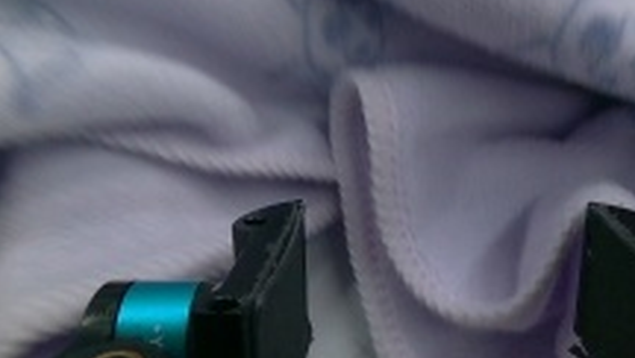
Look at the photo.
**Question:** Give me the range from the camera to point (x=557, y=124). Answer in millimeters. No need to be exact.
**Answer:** 125

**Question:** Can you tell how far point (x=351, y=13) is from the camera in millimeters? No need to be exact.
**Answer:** 116

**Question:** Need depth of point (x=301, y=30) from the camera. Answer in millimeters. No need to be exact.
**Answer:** 114

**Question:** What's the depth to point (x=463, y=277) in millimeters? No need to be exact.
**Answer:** 100

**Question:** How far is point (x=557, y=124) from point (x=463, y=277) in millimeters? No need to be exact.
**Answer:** 44

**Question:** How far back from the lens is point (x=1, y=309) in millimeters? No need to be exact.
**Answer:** 95

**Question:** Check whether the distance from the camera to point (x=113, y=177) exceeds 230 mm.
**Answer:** no

